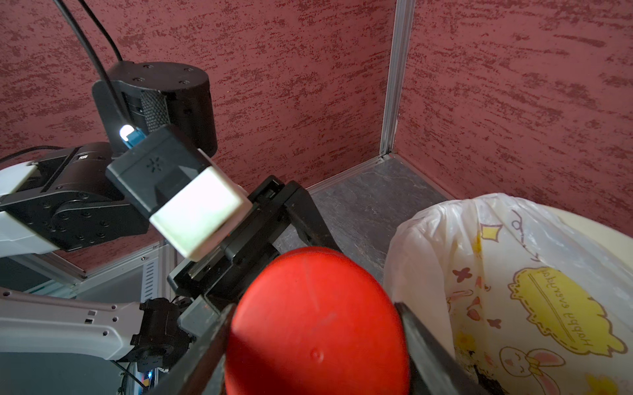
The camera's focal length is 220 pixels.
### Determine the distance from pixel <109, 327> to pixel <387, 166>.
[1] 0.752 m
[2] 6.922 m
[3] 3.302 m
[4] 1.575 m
1

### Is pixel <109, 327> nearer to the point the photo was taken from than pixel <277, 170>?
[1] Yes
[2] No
1

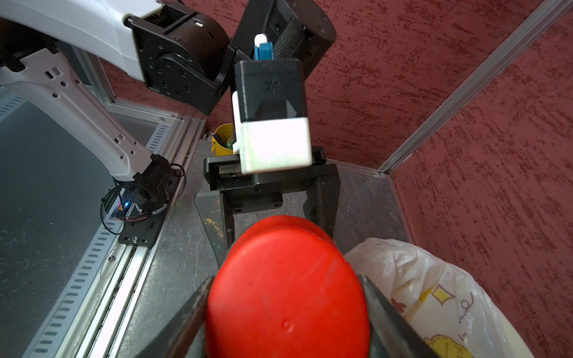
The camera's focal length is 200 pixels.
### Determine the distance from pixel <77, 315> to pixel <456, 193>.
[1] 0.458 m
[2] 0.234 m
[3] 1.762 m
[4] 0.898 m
4

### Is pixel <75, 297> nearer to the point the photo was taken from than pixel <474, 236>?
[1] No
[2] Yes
2

